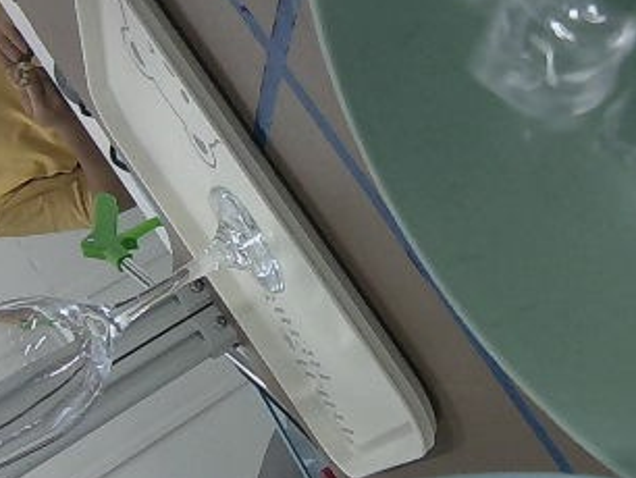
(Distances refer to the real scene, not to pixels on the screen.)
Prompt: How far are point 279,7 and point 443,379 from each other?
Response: Somewhere around 16.9 cm.

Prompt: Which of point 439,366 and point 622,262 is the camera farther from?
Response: Point 439,366 is farther.

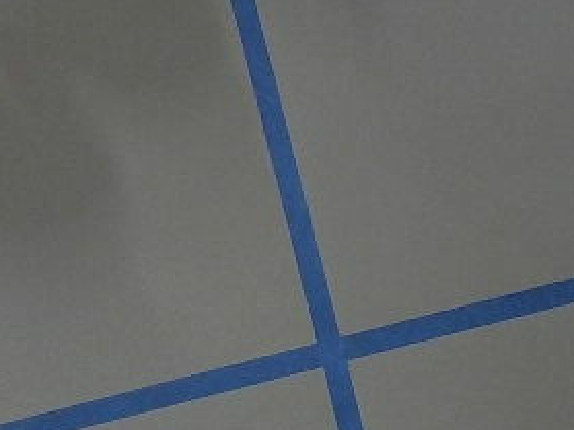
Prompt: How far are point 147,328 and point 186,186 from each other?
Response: Somewhere around 6.1 cm.

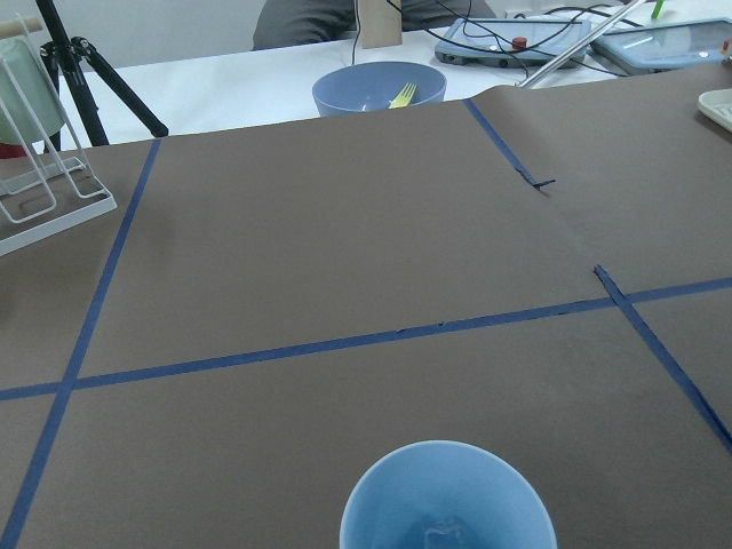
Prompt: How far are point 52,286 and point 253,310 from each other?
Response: Somewhere around 18.8 cm.

